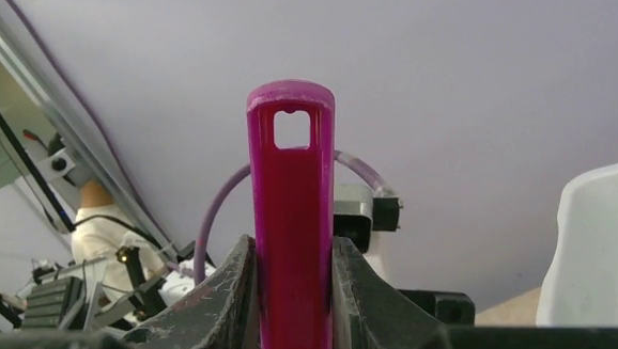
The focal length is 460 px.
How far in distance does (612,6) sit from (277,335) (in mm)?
701

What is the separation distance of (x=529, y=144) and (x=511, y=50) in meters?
0.147

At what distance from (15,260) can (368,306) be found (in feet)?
12.892

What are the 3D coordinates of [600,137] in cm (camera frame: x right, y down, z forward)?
(43.7, -5.6, 68.2)

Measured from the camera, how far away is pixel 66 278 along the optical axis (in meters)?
0.823

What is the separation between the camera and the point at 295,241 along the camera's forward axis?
128 mm

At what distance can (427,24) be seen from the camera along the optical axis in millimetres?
663

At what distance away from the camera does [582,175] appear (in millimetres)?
644

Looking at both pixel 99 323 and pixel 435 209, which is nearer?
pixel 435 209

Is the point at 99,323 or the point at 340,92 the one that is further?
the point at 99,323

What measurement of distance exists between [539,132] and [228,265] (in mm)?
690

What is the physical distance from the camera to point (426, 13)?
2.159ft

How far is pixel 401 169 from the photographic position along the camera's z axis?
744 millimetres

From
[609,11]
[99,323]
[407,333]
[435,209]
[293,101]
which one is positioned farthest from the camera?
[99,323]

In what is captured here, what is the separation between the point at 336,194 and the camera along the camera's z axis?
0.883 feet

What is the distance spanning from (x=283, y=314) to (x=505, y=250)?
0.722m

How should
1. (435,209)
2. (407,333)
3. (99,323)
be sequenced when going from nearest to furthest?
1. (407,333)
2. (435,209)
3. (99,323)

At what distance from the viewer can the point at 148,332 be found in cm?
7.5

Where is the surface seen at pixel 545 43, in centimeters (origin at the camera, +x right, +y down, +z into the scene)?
(33.6, -18.6, 64.9)

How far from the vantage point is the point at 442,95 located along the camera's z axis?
695mm

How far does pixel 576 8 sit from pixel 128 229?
79.2 cm

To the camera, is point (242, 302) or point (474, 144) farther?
point (474, 144)

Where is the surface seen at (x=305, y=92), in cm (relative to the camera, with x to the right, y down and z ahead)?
(-0.1, -2.1, 12.0)
